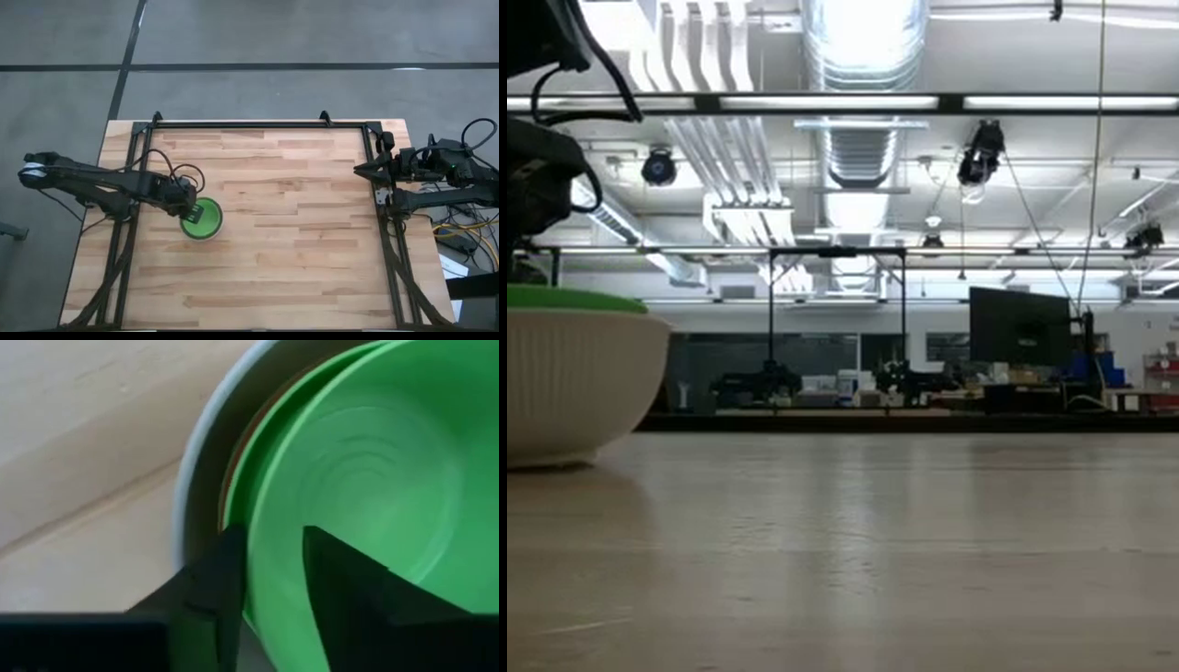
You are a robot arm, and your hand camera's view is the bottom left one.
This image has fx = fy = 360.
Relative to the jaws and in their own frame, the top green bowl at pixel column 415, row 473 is 67 millimetres to the right, 2 millimetres up and 53 millimetres forward.
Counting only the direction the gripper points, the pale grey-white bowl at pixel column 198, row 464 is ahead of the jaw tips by 56 millimetres.
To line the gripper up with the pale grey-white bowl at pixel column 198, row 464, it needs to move 30 millimetres to the left.
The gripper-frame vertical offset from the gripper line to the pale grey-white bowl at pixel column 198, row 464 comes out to 6 millimetres up.
